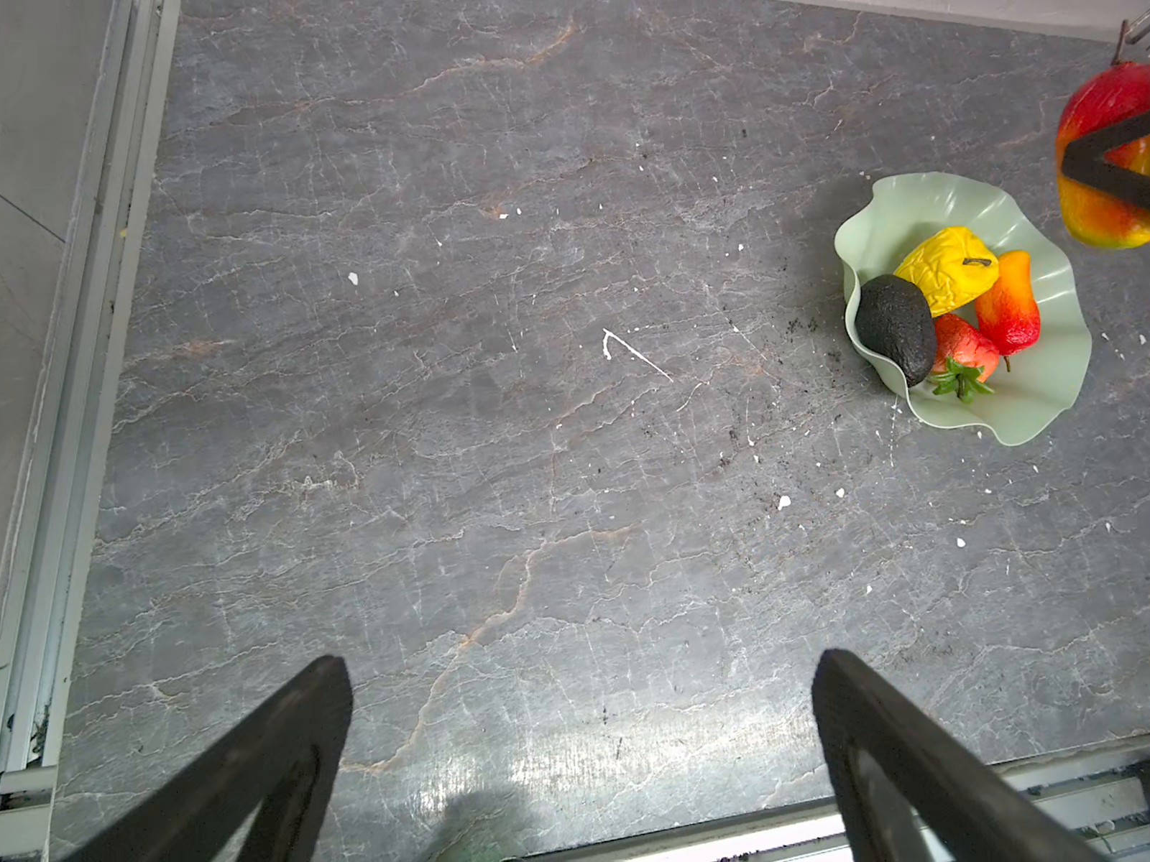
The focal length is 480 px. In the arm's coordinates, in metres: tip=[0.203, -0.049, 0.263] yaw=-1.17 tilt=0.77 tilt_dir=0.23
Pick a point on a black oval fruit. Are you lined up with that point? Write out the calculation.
Black oval fruit: pixel (895, 328)
Where the gripper would land if lowered vertically: (524, 605)
Error right in the picture ≈ 0.292 m
Error up in the picture ≈ 0.197 m
Picture right, in the arm's axes = (cos(yaw), sin(yaw)) = (cos(-1.17), sin(-1.17)) = (0.390, -0.921)
Picture up, in the arm's axes = (-sin(yaw), cos(yaw)) = (0.921, 0.390)
Move = error right * picture right + error up * picture up = 0.292 * (0.390, -0.921) + 0.197 * (0.921, 0.390) = (0.295, -0.192) m
New position = tip + move = (0.203, -0.049) + (0.295, -0.192) = (0.498, -0.241) m
Length of the move = sqrt(0.295^2 + (-0.192)^2) = 0.352 m
Lined up (within 0.02 m)? 0.352 >= 0.02, so no
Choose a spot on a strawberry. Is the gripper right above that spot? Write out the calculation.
Strawberry: pixel (964, 350)
Where the gripper would land if lowered vertically: (524, 605)
Error right in the picture ≈ 0.352 m
Error up in the picture ≈ 0.183 m
Picture right, in the arm's axes = (cos(yaw), sin(yaw)) = (cos(-1.17), sin(-1.17)) = (0.390, -0.921)
Picture up, in the arm's axes = (-sin(yaw), cos(yaw)) = (0.921, 0.390)
Move = error right * picture right + error up * picture up = 0.352 * (0.390, -0.921) + 0.183 * (0.921, 0.390) = (0.306, -0.253) m
New position = tip + move = (0.203, -0.049) + (0.306, -0.253) = (0.509, -0.302) m
Length of the move = sqrt(0.306^2 + (-0.253)^2) = 0.397 m
Lined up (within 0.02 m)? 0.397 >= 0.02, so no
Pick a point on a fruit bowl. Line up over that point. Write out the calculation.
Fruit bowl: pixel (1014, 422)
Where the gripper would land if lowered vertically: (524, 605)
Error right in the picture ≈ 0.371 m
Error up in the picture ≈ 0.123 m
Picture right, in the arm's axes = (cos(yaw), sin(yaw)) = (cos(-1.17), sin(-1.17)) = (0.390, -0.921)
Picture up, in the arm's axes = (-sin(yaw), cos(yaw)) = (0.921, 0.390)
Move = error right * picture right + error up * picture up = 0.371 * (0.390, -0.921) + 0.123 * (0.921, 0.390) = (0.258, -0.294) m
New position = tip + move = (0.203, -0.049) + (0.258, -0.294) = (0.461, -0.343) m
Length of the move = sqrt(0.258^2 + (-0.294)^2) = 0.391 m
Lined up to begin with (within 0.02 m)? 0.391 >= 0.02, so no
